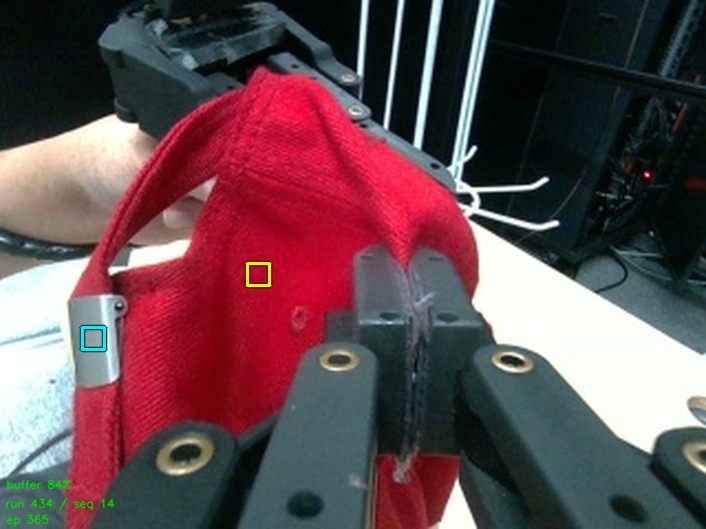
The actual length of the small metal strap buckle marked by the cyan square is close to 2 cm.
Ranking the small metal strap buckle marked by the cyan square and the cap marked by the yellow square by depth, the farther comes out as the cap.
